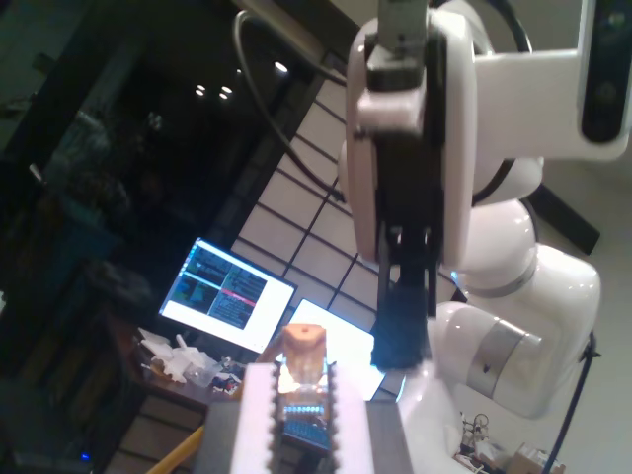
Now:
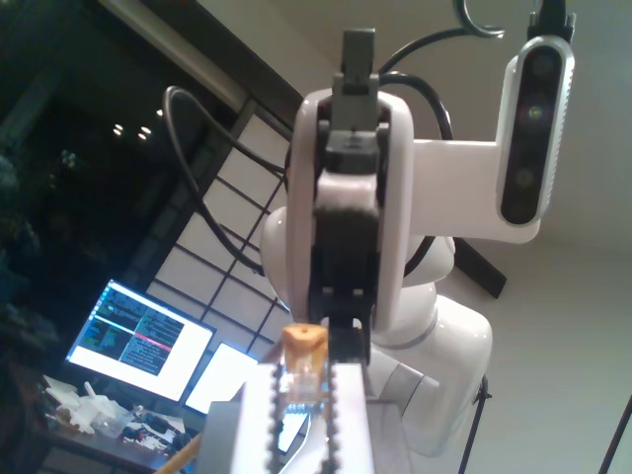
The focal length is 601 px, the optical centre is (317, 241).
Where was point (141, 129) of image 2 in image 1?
[222, 89]
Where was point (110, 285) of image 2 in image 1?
[197, 243]
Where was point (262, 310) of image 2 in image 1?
[342, 267]
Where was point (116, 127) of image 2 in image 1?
[198, 88]
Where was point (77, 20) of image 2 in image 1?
out of view
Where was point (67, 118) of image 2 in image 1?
[152, 81]
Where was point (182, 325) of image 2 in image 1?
[265, 281]
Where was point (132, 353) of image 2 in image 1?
[219, 307]
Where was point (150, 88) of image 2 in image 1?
[229, 47]
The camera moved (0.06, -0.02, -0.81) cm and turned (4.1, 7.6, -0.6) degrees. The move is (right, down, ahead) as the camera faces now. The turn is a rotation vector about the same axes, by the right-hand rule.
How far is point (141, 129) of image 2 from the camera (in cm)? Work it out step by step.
Same point in image 1: (222, 89)
Lens distortion: small
With the camera's turn undone = (222, 89) rotated by (-4.1, -7.6, 0.6) degrees = (142, 129)
Parallax in x = 142 - 141 = 1 px, too small to triangulate
Estimated depth: about 303.2 cm
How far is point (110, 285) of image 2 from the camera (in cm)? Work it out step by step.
Same point in image 1: (197, 243)
Lens distortion: small
With the camera's turn undone = (197, 243) rotated by (-4.1, -7.6, 0.6) degrees = (111, 285)
Parallax in x = 111 - 110 = 1 px, too small to triangulate
Estimated depth: about 121.8 cm
